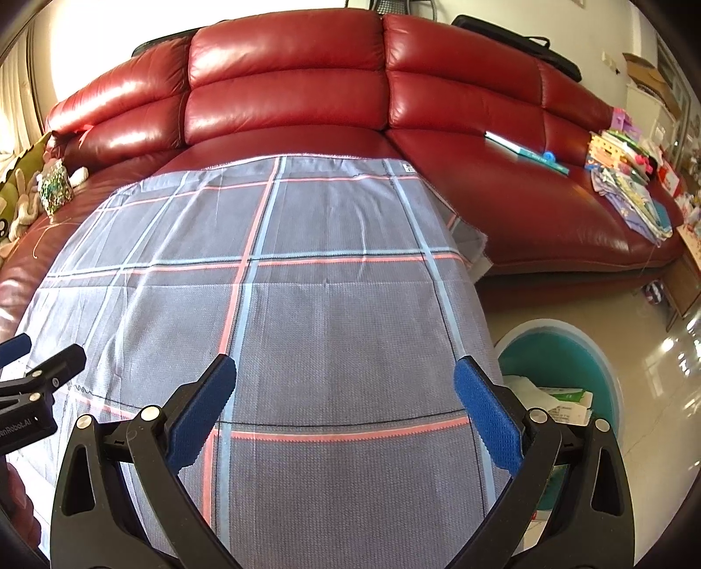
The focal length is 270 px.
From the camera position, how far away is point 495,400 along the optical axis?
0.07 meters

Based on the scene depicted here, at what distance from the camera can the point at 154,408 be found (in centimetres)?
6.4

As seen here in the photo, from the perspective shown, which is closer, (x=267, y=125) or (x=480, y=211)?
(x=480, y=211)

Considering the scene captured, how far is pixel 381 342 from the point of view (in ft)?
0.62

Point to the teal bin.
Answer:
[569, 359]

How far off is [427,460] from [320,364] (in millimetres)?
96

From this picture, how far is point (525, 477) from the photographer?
0.130 ft

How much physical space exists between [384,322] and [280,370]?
0.08 meters

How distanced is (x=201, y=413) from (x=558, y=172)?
1025 mm

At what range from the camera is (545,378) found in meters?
0.29

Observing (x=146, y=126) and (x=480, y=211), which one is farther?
(x=146, y=126)

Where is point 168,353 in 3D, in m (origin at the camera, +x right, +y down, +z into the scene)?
(-0.136, 0.055, 0.175)

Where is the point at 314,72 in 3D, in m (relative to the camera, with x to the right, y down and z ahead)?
(-0.092, -0.707, 0.689)

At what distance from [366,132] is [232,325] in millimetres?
757

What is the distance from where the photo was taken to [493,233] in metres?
0.43

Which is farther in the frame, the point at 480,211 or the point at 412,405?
the point at 480,211

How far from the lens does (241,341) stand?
0.19 meters

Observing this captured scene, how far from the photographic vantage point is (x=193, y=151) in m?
0.64
